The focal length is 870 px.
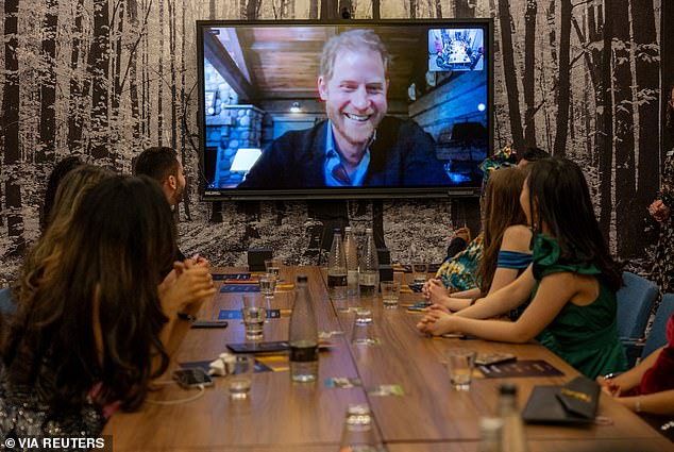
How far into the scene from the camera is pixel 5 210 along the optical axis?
19.5ft

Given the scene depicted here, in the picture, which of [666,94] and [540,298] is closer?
[540,298]

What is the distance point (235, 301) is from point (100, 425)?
1.59m

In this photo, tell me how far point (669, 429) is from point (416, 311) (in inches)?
47.5

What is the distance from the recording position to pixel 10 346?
2107 millimetres

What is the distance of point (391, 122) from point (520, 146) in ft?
3.11

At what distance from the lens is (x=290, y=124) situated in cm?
593

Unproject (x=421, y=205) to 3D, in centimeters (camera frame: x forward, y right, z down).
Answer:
(614, 60, -14)

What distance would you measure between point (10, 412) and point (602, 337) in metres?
1.79

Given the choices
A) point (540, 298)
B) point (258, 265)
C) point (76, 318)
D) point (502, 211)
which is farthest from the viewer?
point (258, 265)

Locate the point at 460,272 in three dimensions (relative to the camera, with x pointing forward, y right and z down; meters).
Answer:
(4.02, 0.57, 0.22)

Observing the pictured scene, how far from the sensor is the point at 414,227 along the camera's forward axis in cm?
615

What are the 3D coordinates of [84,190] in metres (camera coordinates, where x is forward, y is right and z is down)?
(2.36, -0.68, -0.09)

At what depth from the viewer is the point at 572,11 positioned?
611 centimetres

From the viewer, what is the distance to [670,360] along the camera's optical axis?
8.00 feet

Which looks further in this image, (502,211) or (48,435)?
(502,211)

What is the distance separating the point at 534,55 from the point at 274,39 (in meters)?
1.82

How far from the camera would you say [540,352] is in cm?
258

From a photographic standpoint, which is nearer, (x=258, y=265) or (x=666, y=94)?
(x=258, y=265)

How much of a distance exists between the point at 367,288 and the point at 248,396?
5.56ft

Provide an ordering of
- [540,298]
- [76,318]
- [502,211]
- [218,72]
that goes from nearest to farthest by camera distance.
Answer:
1. [76,318]
2. [540,298]
3. [502,211]
4. [218,72]

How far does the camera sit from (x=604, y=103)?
6.13 metres

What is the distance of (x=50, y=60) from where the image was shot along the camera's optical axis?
5.89 m
